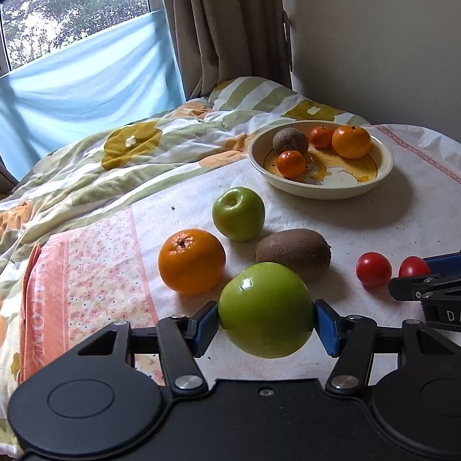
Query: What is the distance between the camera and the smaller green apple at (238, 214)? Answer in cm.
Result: 24.7 cm
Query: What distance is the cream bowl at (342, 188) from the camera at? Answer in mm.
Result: 269 mm
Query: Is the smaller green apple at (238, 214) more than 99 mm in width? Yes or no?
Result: no
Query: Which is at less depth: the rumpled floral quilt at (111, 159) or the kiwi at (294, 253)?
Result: the kiwi
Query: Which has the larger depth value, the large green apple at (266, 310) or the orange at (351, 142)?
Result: the orange
